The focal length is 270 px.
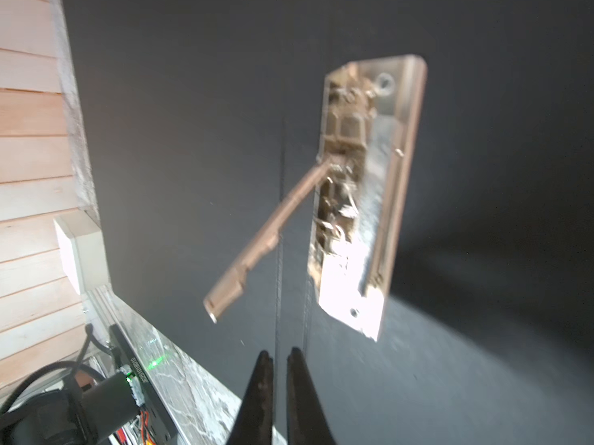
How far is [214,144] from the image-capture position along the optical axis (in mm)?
151

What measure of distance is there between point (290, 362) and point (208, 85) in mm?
134

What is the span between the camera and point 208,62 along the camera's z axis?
0.14 meters

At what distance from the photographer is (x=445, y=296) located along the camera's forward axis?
98 mm

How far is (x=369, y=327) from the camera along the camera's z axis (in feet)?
0.39

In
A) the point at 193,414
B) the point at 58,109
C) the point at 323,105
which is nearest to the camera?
the point at 323,105

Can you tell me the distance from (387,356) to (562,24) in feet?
0.36

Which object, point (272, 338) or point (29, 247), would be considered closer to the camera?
point (272, 338)

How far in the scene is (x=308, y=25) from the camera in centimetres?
10.3

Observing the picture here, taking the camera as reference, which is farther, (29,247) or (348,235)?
(29,247)

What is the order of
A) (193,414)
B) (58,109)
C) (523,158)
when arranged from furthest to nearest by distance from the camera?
(58,109) → (193,414) → (523,158)

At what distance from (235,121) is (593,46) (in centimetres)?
12.4

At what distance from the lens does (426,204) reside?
0.09 m

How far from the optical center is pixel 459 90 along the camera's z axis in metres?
0.08

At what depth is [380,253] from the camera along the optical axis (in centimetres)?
10.8

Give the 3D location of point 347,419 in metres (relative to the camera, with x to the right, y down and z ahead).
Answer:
(0.024, 0.092, 0.141)

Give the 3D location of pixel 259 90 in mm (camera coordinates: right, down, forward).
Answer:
(-18, -59, 125)

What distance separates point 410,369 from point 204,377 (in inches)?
7.85

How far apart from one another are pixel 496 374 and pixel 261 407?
0.253ft

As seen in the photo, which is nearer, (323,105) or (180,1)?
(323,105)

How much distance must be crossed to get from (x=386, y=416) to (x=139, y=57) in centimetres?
24.2

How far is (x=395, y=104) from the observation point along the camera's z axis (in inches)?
3.58

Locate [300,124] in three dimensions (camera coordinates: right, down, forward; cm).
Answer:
(0.1, -4.0, 11.6)
